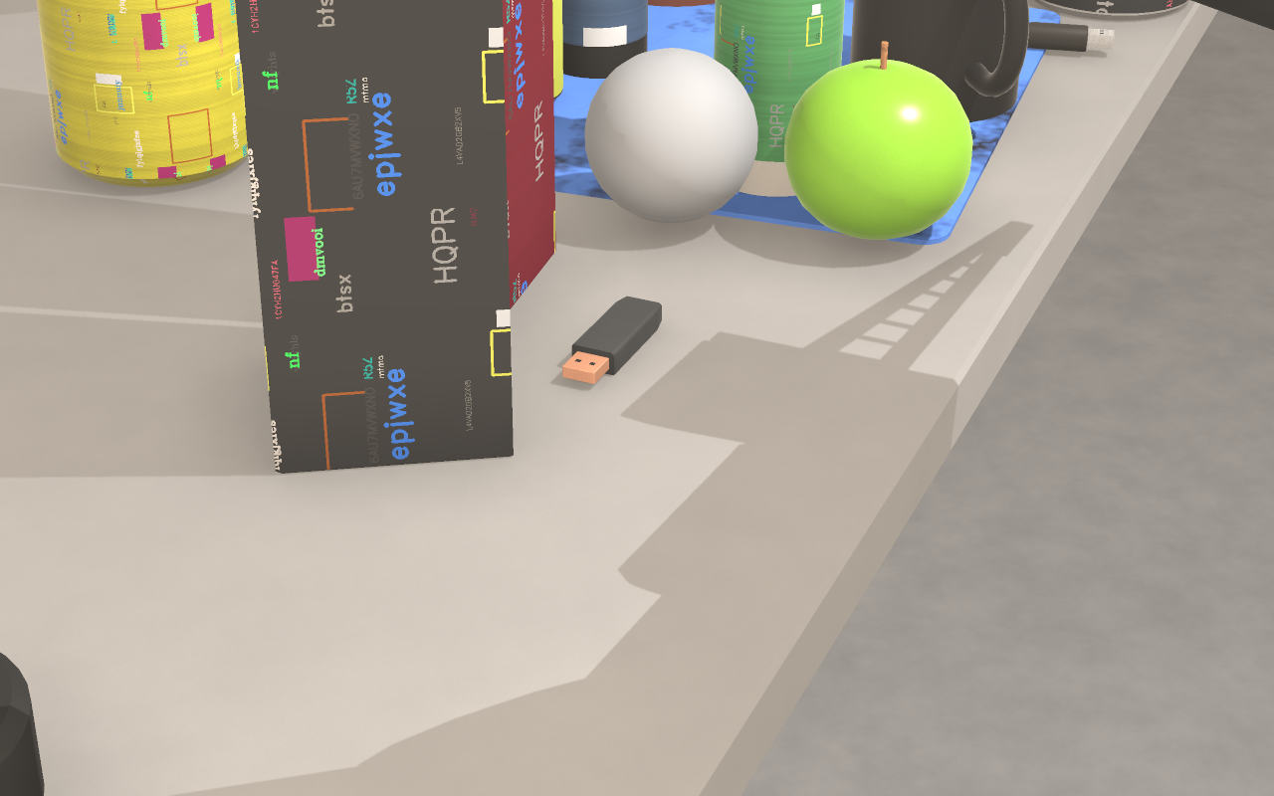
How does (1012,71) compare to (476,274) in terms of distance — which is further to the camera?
(1012,71)

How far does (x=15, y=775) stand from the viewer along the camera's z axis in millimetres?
533

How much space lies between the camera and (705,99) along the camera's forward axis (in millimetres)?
823

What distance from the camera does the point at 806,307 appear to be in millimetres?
805

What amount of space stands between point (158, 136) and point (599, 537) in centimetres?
30.7

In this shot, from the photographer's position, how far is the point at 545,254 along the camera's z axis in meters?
0.832

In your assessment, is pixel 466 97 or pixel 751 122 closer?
pixel 466 97

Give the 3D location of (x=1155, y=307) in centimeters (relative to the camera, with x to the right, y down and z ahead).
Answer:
(57.0, -9.9, 244.3)

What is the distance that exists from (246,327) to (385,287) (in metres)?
0.130

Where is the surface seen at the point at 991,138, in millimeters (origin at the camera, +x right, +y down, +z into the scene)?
(150, -110, 939)

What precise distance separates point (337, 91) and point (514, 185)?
14.9 cm

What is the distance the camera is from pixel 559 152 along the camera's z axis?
0.923 m

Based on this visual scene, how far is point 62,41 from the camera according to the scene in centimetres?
86.4

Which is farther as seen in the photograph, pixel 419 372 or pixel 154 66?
pixel 154 66

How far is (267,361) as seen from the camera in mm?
681

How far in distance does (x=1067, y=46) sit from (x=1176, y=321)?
144.3cm

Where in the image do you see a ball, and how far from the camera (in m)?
[671,135], 0.820 m

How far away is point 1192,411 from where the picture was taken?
2.242 metres
